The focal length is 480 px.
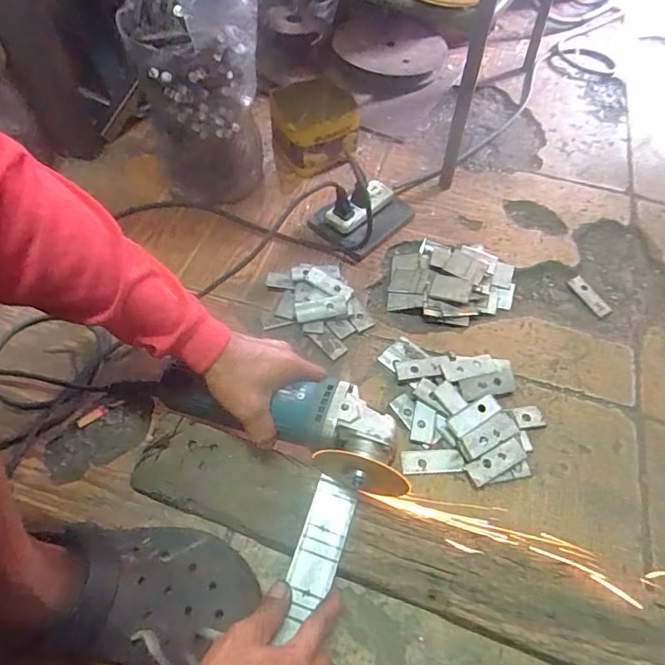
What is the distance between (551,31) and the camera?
109.0 cm

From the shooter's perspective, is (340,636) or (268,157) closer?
(340,636)

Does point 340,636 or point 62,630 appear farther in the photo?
point 340,636

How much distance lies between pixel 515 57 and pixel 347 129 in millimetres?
529

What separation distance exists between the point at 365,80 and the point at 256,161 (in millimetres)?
336

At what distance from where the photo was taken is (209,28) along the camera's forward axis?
51.8cm

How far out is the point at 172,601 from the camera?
1.313ft

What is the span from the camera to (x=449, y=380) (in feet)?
1.828

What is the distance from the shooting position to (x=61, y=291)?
371 mm

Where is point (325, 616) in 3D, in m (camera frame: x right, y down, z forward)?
(-0.006, 0.231, 0.390)

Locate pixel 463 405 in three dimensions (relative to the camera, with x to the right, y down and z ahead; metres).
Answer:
(0.148, 0.082, 0.540)

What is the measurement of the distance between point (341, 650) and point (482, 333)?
38.7 centimetres

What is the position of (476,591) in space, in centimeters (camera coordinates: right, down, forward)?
(12.7, 22.9, 42.4)

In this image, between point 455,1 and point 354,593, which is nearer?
point 354,593

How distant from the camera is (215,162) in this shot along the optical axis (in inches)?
29.12

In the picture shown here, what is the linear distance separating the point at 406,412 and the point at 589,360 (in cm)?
25.0

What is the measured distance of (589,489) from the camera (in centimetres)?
51.3

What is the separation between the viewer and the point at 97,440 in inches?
21.22

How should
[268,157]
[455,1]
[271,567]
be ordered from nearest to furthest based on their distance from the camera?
1. [271,567]
2. [455,1]
3. [268,157]

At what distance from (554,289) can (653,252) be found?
7.05 inches

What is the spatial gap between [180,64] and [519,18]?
0.889 metres

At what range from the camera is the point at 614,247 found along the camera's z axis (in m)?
0.717

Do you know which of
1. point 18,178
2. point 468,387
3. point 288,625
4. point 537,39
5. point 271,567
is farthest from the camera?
point 537,39
